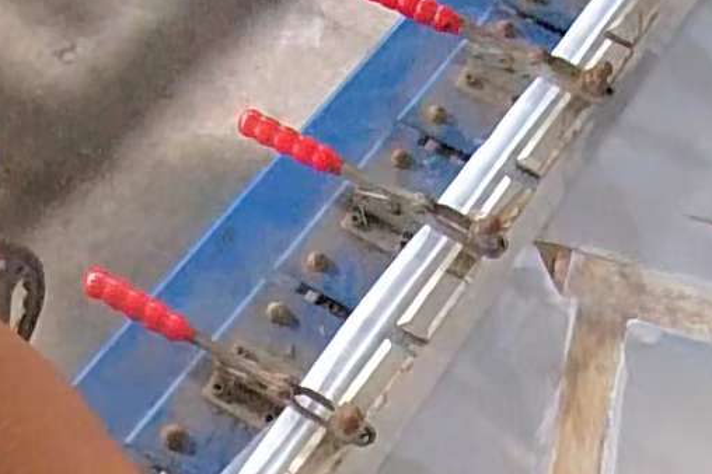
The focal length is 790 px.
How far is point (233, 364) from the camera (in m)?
0.504
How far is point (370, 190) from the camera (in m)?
0.562
